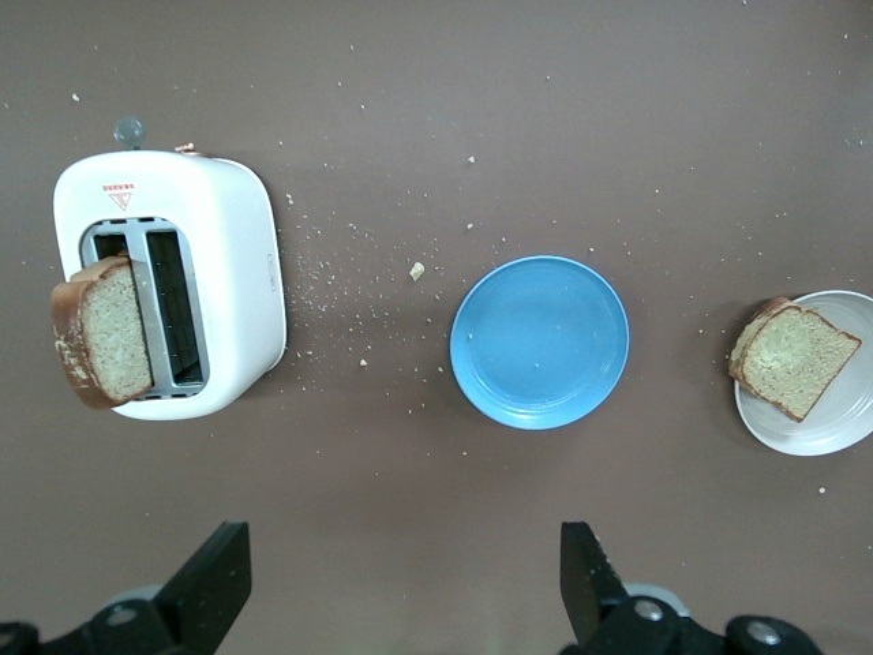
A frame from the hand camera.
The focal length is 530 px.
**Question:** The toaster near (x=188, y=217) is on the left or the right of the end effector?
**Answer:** left

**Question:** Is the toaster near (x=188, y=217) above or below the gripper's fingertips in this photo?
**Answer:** above

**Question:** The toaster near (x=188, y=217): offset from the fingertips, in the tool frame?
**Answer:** left by 7.4 inches, up by 5.2 inches, forward by 10.2 inches

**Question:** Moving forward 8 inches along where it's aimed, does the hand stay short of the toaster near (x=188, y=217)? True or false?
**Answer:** true

